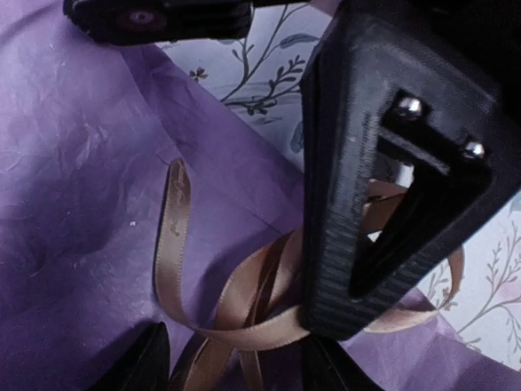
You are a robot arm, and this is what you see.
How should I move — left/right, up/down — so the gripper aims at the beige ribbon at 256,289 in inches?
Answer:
right: 0.3 inches and up: 0.6 inches
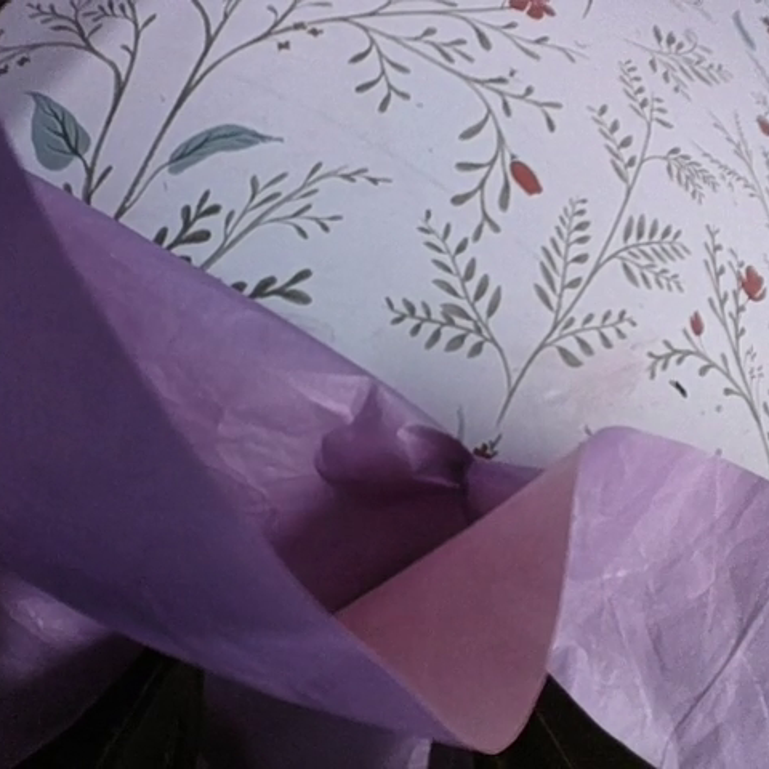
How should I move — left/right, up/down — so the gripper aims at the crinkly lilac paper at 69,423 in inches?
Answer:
left: 2.1 inches and up: 1.4 inches
